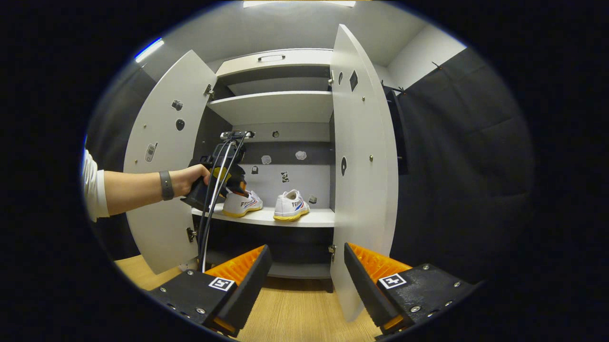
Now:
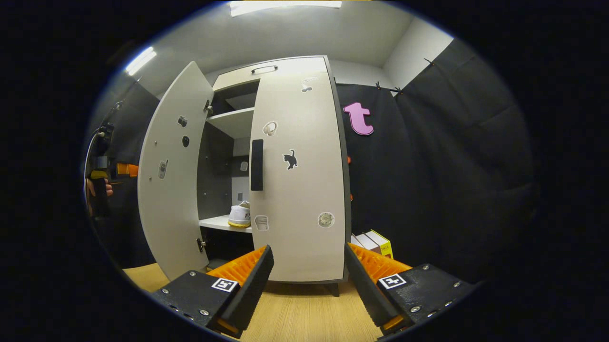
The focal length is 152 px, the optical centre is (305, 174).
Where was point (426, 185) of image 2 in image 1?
[423, 185]
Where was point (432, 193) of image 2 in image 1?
[428, 194]
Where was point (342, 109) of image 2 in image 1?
hidden
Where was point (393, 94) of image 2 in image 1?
[396, 93]
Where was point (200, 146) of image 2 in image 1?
[198, 130]
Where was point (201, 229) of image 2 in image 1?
[193, 217]
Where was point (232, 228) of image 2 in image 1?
[226, 217]
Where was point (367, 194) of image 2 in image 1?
hidden
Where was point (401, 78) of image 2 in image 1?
[406, 78]
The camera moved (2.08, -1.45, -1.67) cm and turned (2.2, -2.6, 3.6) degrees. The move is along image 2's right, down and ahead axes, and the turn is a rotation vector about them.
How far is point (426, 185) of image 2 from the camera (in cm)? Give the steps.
Match in image 1: (423, 185)
Lens distortion: too large to triangulate
Estimated depth ≈ 68.3 cm
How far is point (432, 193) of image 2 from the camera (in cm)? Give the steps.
Match in image 1: (428, 194)
Lens distortion: too large to triangulate
Estimated depth ≈ 62.9 cm
